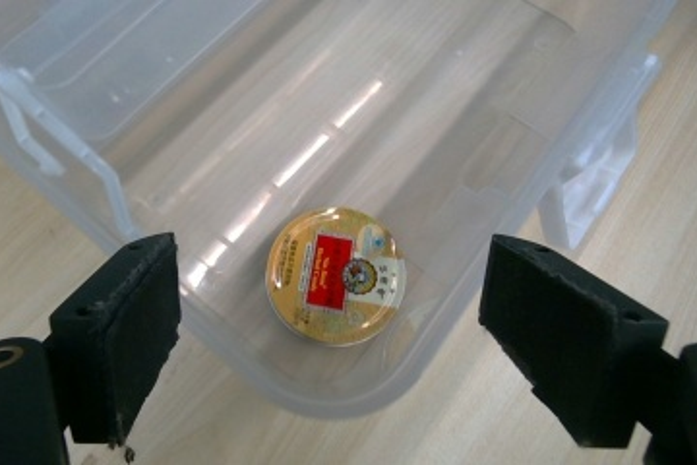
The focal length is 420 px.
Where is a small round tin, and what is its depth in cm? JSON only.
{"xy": [335, 274], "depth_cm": 20.9}
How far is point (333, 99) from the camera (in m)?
0.275
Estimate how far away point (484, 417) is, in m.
0.212
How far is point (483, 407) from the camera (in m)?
0.214
